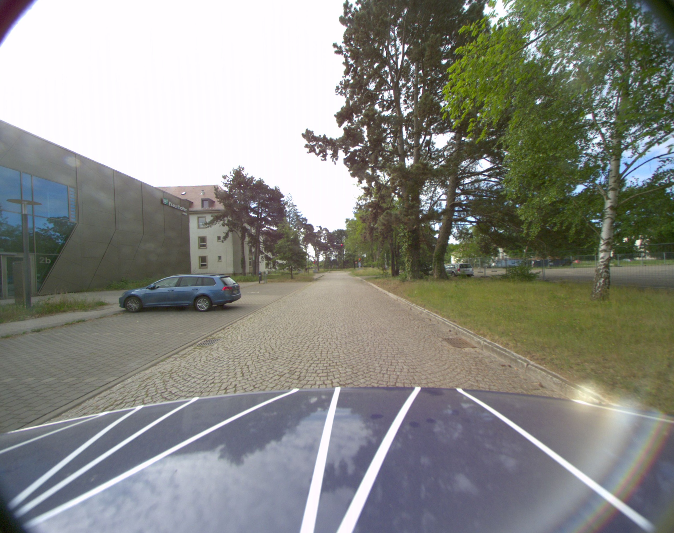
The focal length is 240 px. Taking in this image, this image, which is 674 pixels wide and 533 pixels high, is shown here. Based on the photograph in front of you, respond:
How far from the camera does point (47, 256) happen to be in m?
14.9

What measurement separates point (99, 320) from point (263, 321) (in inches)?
234

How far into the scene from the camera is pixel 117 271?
1949 centimetres

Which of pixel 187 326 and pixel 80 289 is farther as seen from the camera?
pixel 80 289

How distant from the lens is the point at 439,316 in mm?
6811

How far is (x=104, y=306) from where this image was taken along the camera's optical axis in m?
10.9

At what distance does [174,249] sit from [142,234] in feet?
14.5

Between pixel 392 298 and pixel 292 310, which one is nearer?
pixel 292 310

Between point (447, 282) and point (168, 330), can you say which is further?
point (447, 282)

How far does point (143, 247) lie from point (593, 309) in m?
29.7

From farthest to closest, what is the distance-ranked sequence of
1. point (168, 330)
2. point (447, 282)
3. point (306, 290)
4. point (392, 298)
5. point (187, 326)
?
point (306, 290)
point (447, 282)
point (392, 298)
point (187, 326)
point (168, 330)

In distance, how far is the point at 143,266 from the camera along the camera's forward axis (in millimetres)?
22184

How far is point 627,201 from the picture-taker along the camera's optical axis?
22.4ft

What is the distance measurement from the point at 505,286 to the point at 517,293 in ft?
1.83

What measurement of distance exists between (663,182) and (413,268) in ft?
34.4

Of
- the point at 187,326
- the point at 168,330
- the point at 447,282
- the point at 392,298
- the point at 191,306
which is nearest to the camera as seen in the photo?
the point at 168,330

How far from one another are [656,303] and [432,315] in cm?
504

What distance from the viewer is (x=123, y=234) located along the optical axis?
20.3 metres

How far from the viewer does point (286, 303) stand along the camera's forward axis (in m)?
11.7

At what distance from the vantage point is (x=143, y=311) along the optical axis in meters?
9.18

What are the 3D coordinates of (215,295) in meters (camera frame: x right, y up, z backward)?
(-4.81, -1.03, -9.31)

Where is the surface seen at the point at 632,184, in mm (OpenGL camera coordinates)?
(9113, 2619, -7330)

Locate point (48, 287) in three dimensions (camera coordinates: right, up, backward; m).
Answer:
(-18.23, -1.17, -14.91)
